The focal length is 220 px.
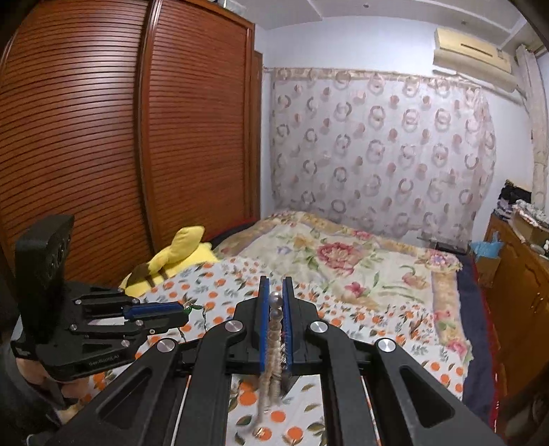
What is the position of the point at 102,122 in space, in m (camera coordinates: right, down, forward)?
(-0.656, -0.389, 0.572)

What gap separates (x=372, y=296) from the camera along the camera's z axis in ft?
2.721

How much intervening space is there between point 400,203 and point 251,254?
1.533 meters

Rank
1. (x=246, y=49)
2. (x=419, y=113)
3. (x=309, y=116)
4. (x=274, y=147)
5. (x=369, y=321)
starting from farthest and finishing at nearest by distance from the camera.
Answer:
(x=274, y=147), (x=309, y=116), (x=419, y=113), (x=246, y=49), (x=369, y=321)

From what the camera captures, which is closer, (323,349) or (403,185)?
(323,349)

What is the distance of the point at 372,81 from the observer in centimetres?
155.5

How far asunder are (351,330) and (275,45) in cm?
265.5

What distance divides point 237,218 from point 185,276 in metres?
0.918

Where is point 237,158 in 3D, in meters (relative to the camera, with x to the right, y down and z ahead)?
(-0.228, -0.398, 1.289)

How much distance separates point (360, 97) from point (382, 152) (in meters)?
0.565

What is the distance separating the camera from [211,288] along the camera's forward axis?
47.9 cm

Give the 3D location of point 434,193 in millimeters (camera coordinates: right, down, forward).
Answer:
(1458, -286, 1588)

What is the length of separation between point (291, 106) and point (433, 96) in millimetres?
1427

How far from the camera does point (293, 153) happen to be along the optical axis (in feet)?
7.251

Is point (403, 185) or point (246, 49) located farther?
point (403, 185)

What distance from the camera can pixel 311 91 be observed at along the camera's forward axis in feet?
6.165

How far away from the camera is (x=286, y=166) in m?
2.304

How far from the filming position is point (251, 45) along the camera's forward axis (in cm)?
107.2

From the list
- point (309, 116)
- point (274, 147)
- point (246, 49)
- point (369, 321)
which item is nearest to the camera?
point (369, 321)

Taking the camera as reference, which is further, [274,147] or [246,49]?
[274,147]

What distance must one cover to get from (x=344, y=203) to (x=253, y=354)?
2175mm

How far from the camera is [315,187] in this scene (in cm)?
221.5

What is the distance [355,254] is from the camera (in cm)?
116.9
